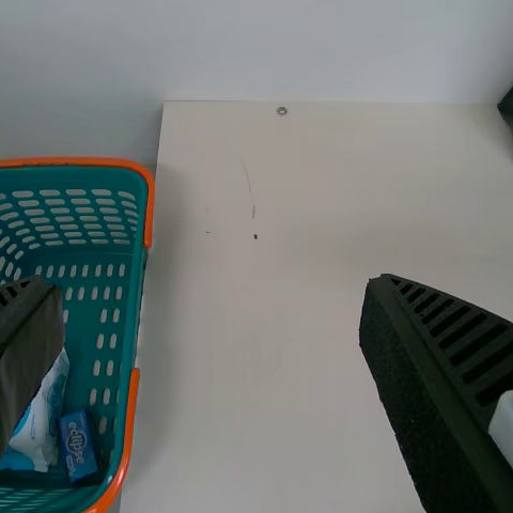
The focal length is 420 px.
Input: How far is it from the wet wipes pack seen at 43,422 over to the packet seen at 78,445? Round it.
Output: 5 cm
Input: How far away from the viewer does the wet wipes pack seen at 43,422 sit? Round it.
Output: 49 cm
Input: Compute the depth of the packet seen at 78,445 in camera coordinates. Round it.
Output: 50 cm
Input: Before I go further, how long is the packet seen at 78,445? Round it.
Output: 8 cm
